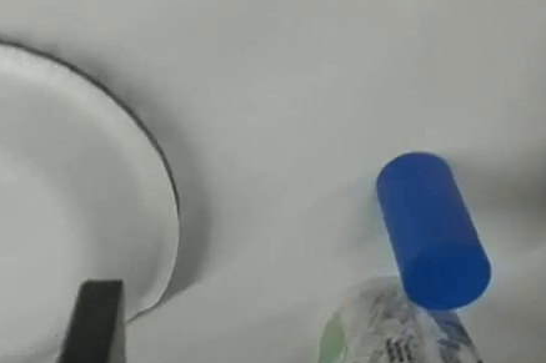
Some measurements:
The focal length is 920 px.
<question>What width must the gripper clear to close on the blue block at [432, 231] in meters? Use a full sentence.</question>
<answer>The breadth of the blue block at [432, 231] is about 0.029 m.</answer>
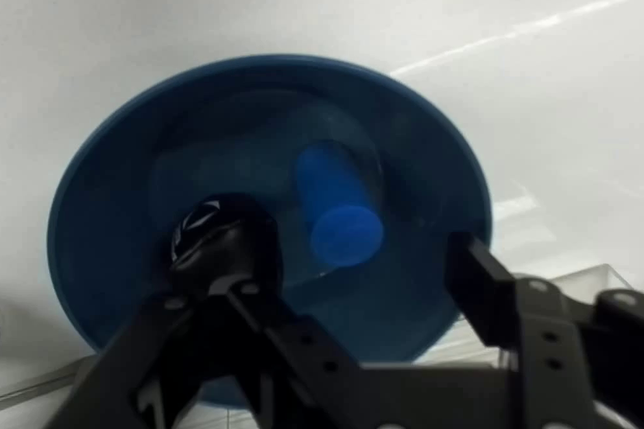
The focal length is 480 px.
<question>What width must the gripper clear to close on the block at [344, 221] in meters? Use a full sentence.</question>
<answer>The breadth of the block at [344, 221] is about 0.028 m.</answer>
